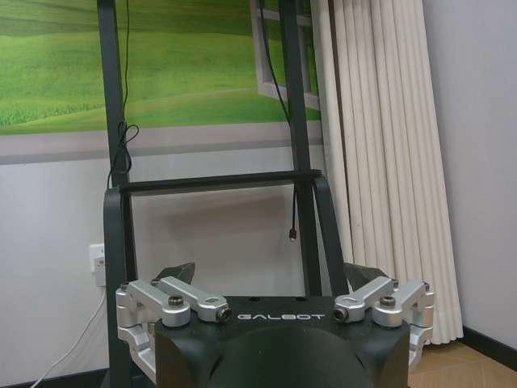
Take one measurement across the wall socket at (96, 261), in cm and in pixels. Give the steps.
True span ~ 12.3 cm
Edge pixels: (96, 244), (97, 286)
Apparent span = sqrt((97 - 96)**2 + (286 - 244)**2) = 42 px
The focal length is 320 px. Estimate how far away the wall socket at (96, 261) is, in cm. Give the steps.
Distance = focal length * true span / apparent span = 320 * 12.3 / 42 = 93.7 cm
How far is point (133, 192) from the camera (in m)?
0.723
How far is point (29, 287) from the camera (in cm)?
90.4
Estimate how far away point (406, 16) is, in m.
0.993
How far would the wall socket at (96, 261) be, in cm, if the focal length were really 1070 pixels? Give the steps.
Distance = focal length * true span / apparent span = 1070 * 12.3 / 42 = 313.4 cm
